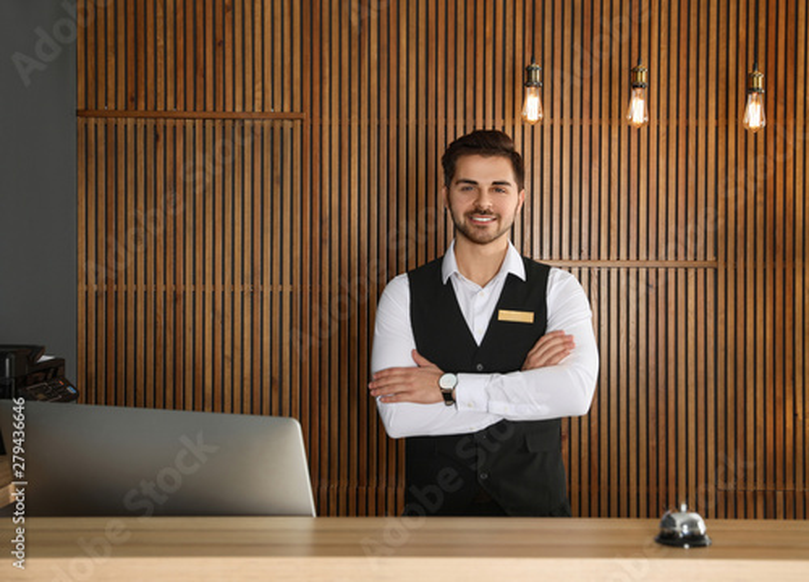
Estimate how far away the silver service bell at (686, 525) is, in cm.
162.3
